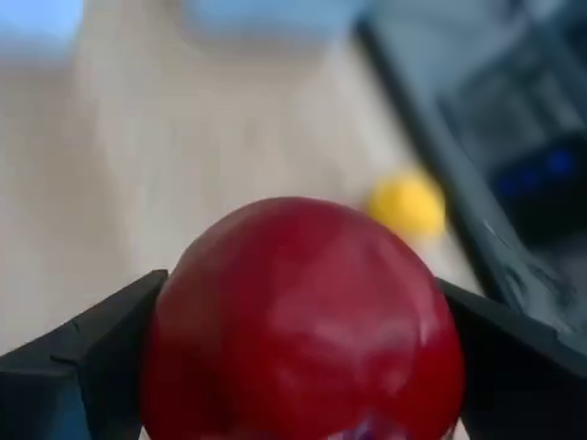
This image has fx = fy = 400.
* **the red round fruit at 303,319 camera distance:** 0.065 m.
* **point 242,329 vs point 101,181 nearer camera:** Point 242,329.
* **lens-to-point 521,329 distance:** 0.079 m.
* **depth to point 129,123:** 0.251 m.
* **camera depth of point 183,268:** 0.080 m.
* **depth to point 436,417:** 0.070 m.
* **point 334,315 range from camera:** 0.066 m.
